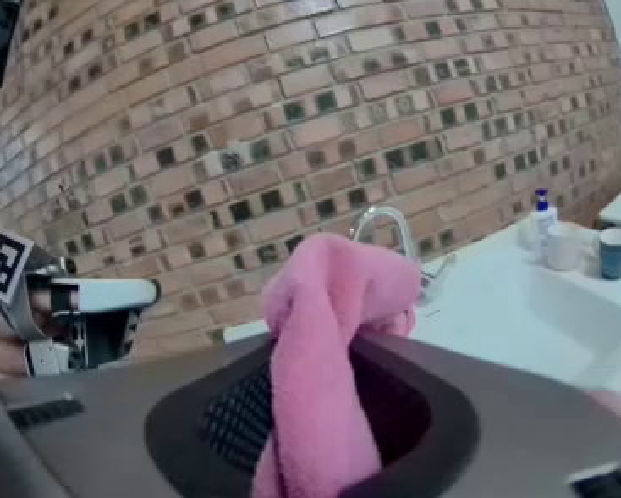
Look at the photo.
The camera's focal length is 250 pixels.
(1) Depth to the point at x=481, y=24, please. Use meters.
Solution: That's 0.452 m.
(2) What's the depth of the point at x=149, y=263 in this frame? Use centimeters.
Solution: Somewhere near 62.4 cm.
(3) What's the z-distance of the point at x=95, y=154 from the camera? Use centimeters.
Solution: I'd estimate 52.1 cm.
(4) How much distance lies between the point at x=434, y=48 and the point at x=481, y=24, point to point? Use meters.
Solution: Around 0.198 m, point to point.
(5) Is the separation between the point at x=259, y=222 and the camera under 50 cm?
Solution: no
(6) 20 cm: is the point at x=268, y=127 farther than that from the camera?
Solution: yes
